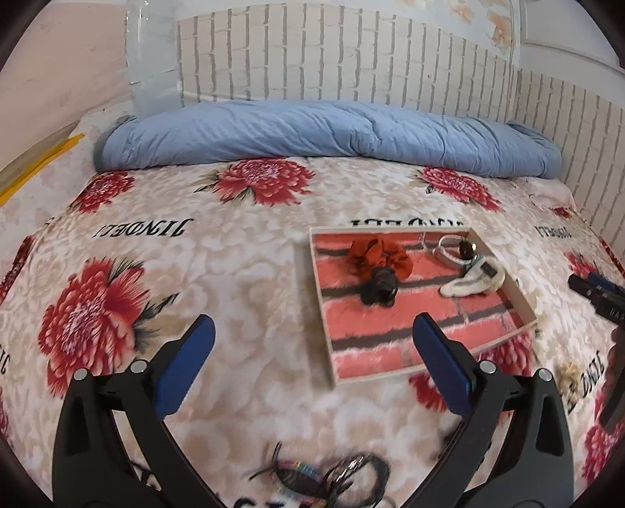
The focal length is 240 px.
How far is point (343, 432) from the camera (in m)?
0.186
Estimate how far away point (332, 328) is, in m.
0.277
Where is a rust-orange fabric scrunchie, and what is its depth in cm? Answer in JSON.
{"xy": [367, 254], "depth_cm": 32.0}
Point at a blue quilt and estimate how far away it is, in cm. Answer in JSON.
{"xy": [205, 133], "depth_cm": 61.9}
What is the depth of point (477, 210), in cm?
50.8
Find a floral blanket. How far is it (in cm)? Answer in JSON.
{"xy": [152, 249], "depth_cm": 36.4}
